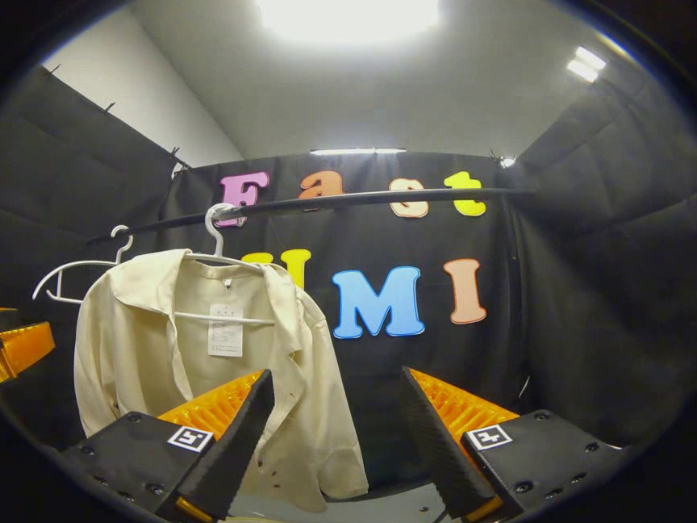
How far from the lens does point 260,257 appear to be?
1.06m

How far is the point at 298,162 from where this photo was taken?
1.26 metres

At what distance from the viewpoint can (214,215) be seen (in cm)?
34.8

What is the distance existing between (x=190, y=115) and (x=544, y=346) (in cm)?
317.4

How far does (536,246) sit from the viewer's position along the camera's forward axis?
0.83 metres

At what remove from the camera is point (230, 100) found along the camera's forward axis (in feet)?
6.25

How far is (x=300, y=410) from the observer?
341 millimetres

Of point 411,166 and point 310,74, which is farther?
point 310,74

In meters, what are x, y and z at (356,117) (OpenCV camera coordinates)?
(0.099, -1.714, 2.317)

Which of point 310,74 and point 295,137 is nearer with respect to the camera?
point 310,74

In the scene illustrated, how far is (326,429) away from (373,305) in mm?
614

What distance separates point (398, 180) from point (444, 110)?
1.78 metres

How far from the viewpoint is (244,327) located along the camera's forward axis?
369mm

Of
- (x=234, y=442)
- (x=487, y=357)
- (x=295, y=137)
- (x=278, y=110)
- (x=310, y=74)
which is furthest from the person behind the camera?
(x=295, y=137)

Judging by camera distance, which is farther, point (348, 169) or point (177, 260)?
point (348, 169)

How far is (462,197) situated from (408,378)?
291mm

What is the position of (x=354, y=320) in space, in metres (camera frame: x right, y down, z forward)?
(0.024, 0.244, 0.927)

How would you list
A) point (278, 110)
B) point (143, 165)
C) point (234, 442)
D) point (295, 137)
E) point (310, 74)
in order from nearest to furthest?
point (234, 442) → point (143, 165) → point (310, 74) → point (278, 110) → point (295, 137)

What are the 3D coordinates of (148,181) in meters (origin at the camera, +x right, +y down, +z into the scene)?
(-1.109, -0.517, 1.052)

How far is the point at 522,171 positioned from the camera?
2.945 ft

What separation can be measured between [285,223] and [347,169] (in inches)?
17.46

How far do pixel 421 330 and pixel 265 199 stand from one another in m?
0.96

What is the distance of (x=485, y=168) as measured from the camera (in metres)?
1.16
